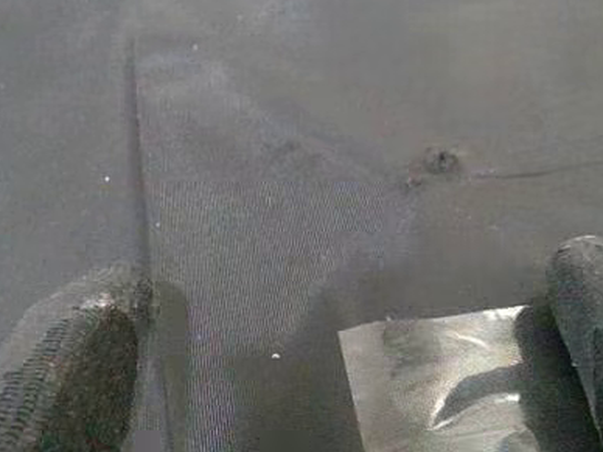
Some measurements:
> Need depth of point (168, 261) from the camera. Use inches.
Approx. 4.8 in
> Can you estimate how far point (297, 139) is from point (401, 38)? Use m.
Approx. 0.040 m
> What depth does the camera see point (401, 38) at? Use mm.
Approx. 148 mm
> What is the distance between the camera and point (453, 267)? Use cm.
Approx. 11.3 cm
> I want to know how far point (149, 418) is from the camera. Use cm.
Approx. 10.4 cm
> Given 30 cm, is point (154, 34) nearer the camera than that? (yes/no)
Yes
